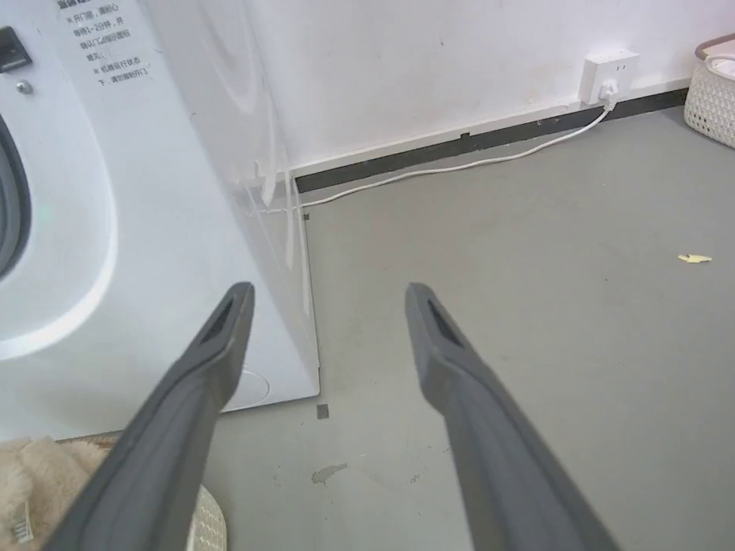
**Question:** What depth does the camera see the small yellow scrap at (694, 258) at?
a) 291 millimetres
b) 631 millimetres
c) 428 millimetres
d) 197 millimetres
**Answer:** b

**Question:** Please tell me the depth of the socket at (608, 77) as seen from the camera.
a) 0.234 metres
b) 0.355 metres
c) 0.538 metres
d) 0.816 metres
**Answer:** d

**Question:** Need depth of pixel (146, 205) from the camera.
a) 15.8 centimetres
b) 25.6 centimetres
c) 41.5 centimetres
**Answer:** b

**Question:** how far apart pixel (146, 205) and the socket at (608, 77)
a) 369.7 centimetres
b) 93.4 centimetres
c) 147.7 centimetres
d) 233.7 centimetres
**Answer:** b

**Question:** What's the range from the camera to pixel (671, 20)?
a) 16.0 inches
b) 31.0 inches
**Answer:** b

